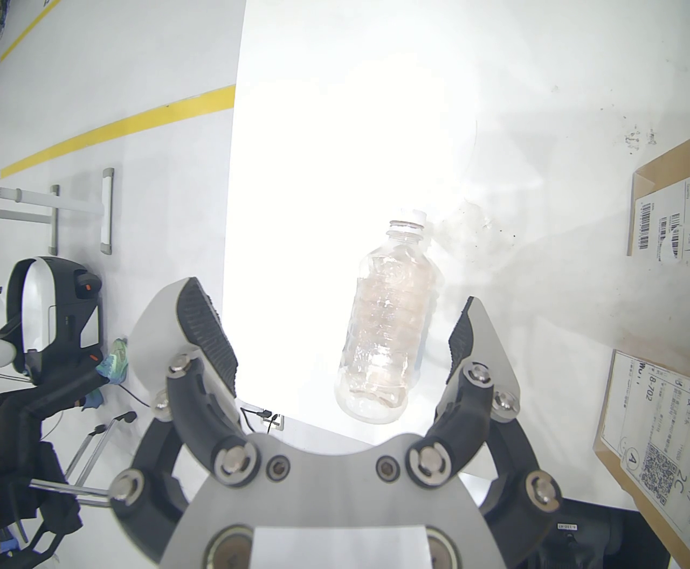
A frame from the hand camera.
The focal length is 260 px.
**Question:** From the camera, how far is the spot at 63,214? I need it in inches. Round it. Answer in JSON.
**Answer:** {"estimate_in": 61}

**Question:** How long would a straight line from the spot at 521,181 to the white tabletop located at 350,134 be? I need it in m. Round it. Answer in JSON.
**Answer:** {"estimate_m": 0.17}

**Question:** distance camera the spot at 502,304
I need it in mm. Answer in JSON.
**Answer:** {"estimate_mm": 226}

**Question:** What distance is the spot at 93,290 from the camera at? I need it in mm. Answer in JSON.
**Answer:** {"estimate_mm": 1378}

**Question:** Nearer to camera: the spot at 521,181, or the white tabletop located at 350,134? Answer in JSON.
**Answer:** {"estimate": "spot at 521,181"}

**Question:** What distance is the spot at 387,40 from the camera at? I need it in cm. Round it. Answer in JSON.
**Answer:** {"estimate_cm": 25}

